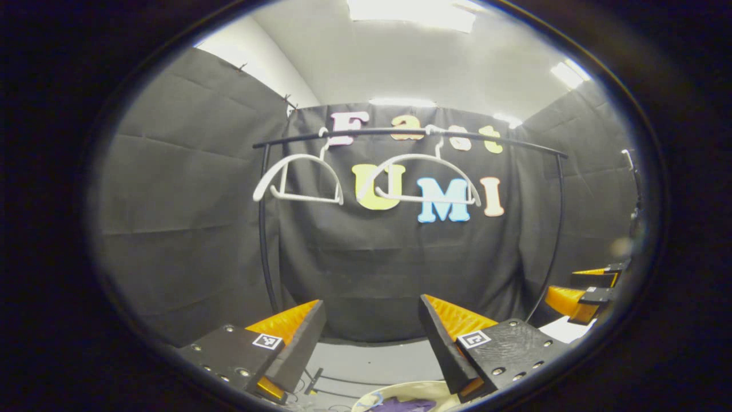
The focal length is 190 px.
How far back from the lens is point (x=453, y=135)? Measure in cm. 38.1 cm
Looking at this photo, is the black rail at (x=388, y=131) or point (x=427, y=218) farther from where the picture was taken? Point (x=427, y=218)
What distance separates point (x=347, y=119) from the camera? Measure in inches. 46.1 in
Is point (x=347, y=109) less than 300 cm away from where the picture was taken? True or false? True
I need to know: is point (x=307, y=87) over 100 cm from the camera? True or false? True
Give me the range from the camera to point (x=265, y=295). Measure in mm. 906 mm
